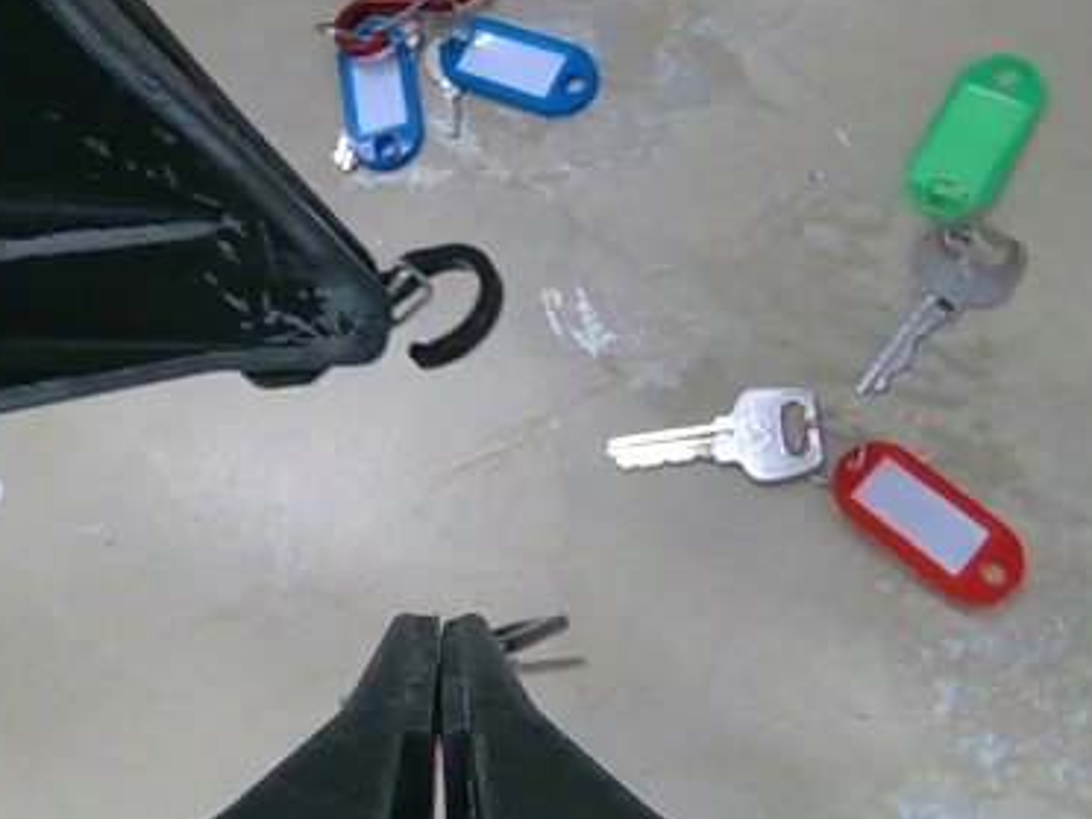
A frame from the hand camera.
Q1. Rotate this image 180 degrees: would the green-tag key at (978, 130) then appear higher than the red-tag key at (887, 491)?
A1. no

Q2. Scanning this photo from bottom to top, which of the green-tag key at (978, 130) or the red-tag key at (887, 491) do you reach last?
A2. the green-tag key

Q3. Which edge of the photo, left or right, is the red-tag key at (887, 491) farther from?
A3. left

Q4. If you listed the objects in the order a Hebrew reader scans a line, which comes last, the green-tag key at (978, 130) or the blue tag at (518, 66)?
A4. the blue tag

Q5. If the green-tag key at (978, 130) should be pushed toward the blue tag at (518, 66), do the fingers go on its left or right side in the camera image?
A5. right

